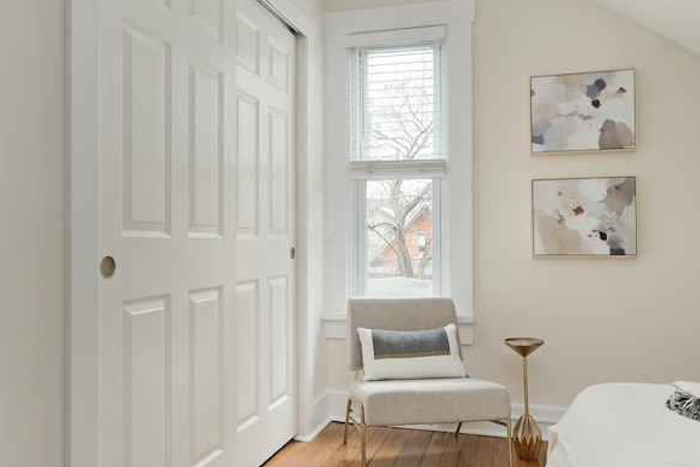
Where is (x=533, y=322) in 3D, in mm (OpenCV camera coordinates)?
(1031, 500, 3086)

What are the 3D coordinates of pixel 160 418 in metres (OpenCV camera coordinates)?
(-0.62, 0.60, 1.82)

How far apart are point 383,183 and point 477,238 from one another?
0.66m

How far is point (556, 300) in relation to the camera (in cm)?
305

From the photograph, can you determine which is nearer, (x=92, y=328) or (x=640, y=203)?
(x=92, y=328)

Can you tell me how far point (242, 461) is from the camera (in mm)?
2475

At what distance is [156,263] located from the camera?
70.8 inches

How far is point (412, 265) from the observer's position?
10.9ft

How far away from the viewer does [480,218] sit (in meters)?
3.18

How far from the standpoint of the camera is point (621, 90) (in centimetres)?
293

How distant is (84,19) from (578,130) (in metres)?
2.47

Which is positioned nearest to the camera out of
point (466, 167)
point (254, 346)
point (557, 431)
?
point (557, 431)

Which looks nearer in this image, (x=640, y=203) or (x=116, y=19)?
(x=116, y=19)

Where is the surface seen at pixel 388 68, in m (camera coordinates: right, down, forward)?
(0.23, -1.01, 3.38)

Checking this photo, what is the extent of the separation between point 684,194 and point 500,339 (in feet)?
4.07

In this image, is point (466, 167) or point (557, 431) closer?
point (557, 431)

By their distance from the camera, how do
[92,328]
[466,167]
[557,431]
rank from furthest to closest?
[466,167]
[557,431]
[92,328]

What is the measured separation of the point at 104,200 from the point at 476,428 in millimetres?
2402

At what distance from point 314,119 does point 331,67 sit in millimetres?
397

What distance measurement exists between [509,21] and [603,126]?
2.63 feet

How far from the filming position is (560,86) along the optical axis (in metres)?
3.02

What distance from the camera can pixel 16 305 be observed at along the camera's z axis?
1.29m

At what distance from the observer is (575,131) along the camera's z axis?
3.00 metres
